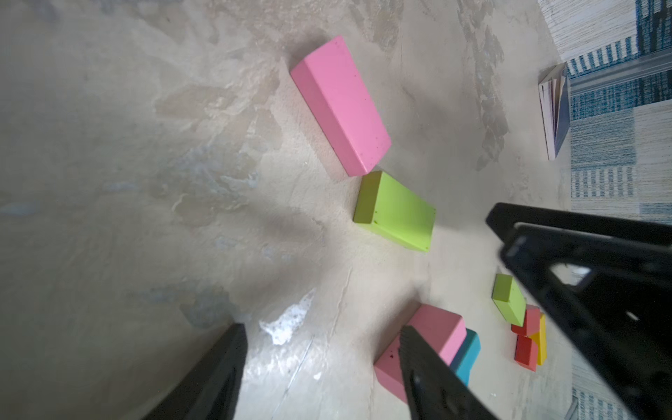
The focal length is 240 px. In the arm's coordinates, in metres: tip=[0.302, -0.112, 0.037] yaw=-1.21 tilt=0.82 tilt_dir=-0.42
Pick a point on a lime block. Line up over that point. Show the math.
Lime block: at (394, 214)
Spot straight below the gripper: (304, 323)
Error right in the image ≈ 0.048 m
Error up in the image ≈ 0.047 m
Image right, in the arm's axes = (cos(yaw), sin(yaw)) = (cos(-1.21), sin(-1.21)) = (0.353, -0.936)
Image up, in the arm's axes = (-sin(yaw), cos(yaw)) = (0.936, 0.353)
Move = error right × image right + error up × image up = 0.048 × (0.353, -0.936) + 0.047 × (0.936, 0.353) = (0.061, -0.028) m
New position = tip + move = (0.302, -0.112) + (0.061, -0.028) = (0.363, -0.140) m
Length of the move = √(0.061² + (-0.028)²) = 0.067 m
Lined up already (within 0.02 m)? 0.067 ≥ 0.02, so no
